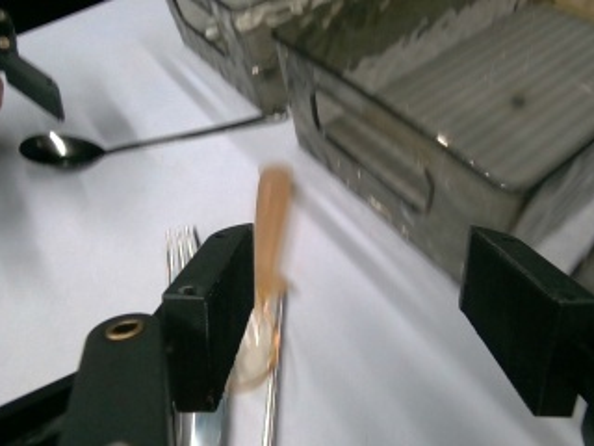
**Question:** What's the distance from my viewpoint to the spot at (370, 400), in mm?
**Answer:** 166 mm.

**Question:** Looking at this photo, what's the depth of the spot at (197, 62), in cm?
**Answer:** 34.7 cm.

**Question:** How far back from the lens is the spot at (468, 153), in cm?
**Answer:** 23.6 cm.

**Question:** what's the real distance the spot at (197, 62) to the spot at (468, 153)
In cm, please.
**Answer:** 23.7 cm.

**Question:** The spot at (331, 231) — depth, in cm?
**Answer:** 21.9 cm.

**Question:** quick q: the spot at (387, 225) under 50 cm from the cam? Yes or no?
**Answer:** Yes.

